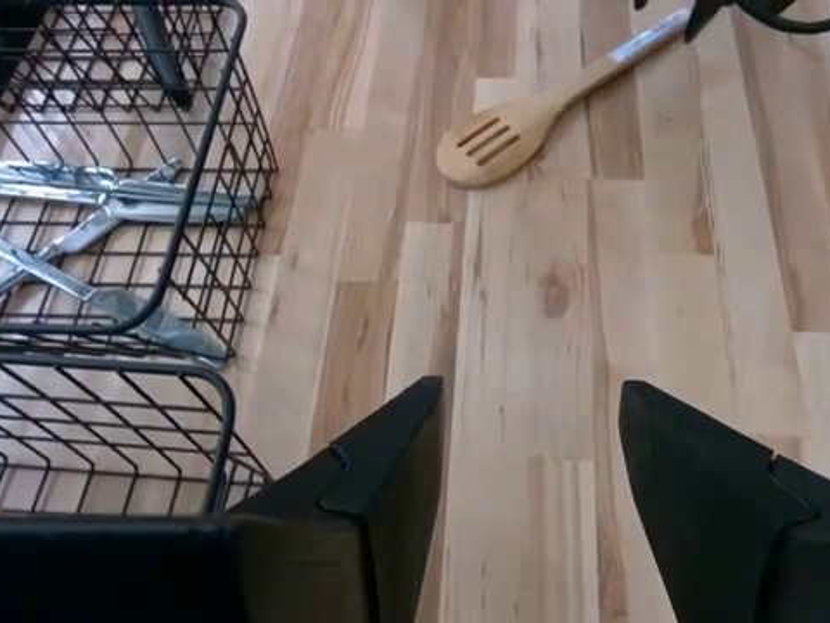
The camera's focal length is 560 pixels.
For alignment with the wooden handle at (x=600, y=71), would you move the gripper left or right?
Right.
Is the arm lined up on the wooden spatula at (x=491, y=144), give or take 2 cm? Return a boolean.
False
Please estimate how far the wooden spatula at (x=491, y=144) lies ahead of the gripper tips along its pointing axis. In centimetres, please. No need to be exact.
36 cm.
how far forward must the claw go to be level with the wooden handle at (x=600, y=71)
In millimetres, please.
408 mm.
